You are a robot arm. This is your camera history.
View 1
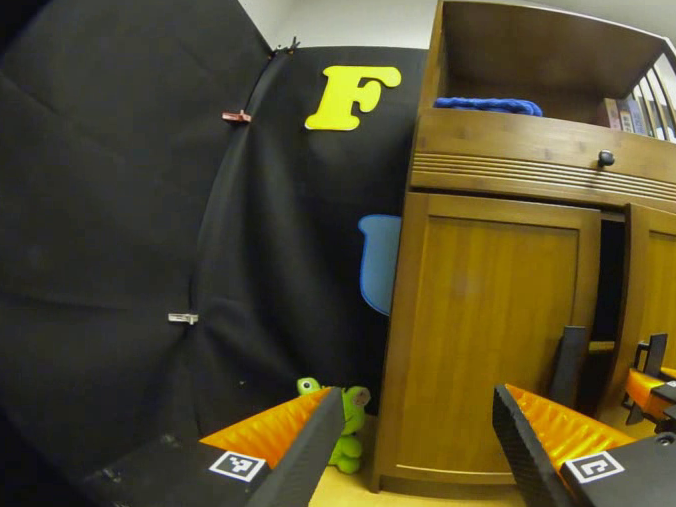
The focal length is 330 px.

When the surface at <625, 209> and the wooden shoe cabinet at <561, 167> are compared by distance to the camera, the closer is the surface at <625, 209>.
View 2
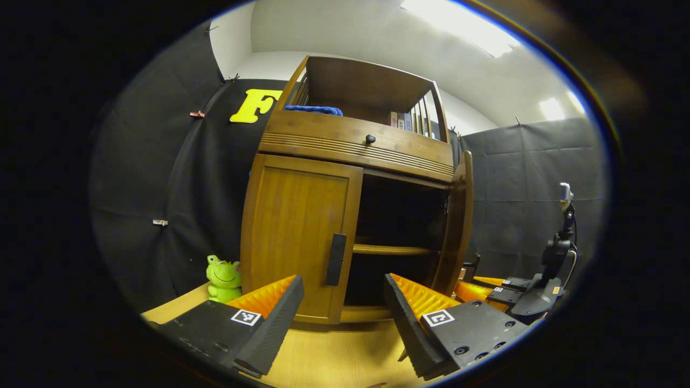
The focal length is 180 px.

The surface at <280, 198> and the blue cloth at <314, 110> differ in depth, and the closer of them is the surface at <280, 198>.
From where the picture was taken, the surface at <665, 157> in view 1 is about 28 cm away.
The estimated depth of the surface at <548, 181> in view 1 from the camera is 37 cm.
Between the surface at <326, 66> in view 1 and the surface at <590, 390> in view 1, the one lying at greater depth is the surface at <326, 66> in view 1.
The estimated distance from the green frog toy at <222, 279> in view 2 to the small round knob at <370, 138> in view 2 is 71 cm.
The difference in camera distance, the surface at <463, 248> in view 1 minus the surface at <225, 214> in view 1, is -59 cm.
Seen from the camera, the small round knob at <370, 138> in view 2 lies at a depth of 43 cm.
